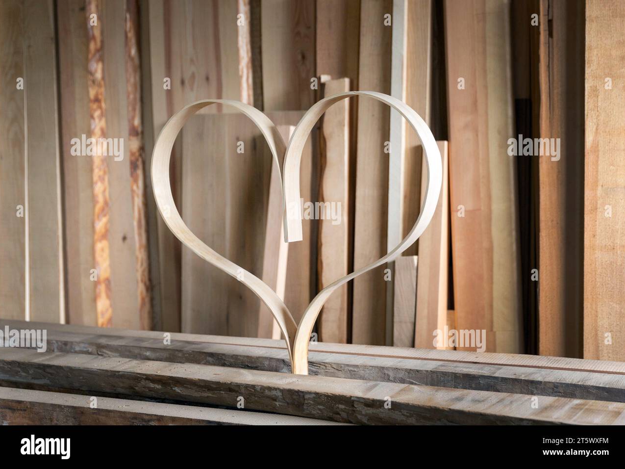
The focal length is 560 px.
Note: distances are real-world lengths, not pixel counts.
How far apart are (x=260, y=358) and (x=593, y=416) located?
86 cm

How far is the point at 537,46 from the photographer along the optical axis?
6.19 ft

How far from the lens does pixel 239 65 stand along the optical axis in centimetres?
218

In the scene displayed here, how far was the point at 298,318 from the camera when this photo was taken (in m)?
2.16

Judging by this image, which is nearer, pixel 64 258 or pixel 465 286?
pixel 465 286

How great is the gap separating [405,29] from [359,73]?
0.22m

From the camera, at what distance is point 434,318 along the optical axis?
1945mm

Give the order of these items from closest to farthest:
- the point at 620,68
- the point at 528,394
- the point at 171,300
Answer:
the point at 528,394 < the point at 620,68 < the point at 171,300

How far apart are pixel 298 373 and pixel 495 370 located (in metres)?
0.51

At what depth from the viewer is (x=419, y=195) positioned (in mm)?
2026

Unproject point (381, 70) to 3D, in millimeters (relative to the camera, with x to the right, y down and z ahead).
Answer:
(251, -597, 2040)

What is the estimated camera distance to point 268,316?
212 centimetres

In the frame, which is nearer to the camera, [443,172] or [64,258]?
[443,172]

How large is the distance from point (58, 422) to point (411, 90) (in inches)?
59.9

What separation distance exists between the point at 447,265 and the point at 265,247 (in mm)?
670

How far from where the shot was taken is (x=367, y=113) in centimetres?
206

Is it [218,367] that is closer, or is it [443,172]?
[218,367]

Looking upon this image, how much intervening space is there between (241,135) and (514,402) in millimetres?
1407

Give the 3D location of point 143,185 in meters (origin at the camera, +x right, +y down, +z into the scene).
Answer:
(-0.72, -0.21, 2.39)

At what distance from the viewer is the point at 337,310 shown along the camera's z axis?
2107mm

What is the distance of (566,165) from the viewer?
185 centimetres

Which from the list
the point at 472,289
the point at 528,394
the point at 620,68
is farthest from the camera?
the point at 472,289

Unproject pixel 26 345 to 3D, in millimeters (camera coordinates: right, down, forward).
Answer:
(-928, 361, 1818)
